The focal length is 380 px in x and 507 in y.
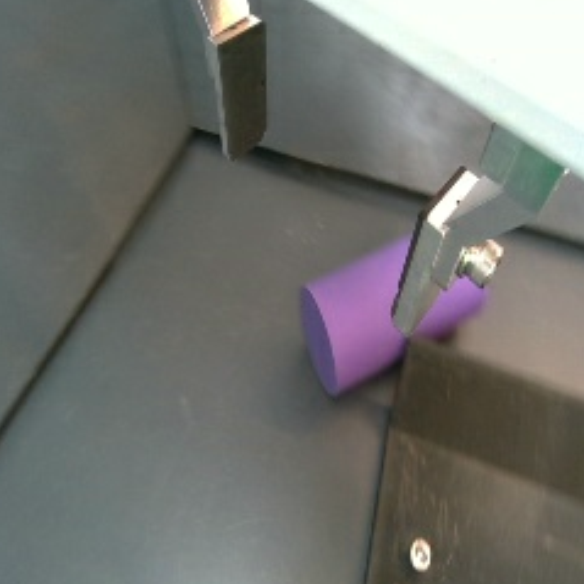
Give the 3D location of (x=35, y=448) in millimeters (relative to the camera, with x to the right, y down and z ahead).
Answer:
(-145, 66, 214)

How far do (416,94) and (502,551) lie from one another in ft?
0.765

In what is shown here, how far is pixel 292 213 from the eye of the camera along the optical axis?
299 mm

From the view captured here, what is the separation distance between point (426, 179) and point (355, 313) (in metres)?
0.139

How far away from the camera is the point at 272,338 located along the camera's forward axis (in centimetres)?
24.7

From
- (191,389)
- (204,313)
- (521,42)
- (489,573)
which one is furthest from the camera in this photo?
(204,313)

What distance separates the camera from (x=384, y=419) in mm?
222

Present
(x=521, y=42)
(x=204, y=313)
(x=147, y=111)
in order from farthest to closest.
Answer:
(x=147, y=111), (x=204, y=313), (x=521, y=42)

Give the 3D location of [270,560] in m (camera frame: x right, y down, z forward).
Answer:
(-0.011, 0.100, 0.188)

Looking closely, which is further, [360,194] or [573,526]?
[360,194]

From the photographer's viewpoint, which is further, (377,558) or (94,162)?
(94,162)

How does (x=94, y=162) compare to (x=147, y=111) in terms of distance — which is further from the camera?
(x=147, y=111)

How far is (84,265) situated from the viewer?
10.08 inches

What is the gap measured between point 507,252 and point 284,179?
0.176m

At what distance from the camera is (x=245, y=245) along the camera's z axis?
11.16 inches

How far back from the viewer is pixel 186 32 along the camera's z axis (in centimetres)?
32.9

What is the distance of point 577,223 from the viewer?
0.272 meters

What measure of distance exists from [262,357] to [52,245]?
145 mm

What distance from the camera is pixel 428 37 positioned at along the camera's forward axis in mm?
68

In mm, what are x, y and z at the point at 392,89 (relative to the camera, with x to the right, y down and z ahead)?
(77, -117, 293)

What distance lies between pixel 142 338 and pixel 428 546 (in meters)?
0.188

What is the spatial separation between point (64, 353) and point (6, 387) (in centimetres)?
3.3

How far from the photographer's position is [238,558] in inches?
7.44
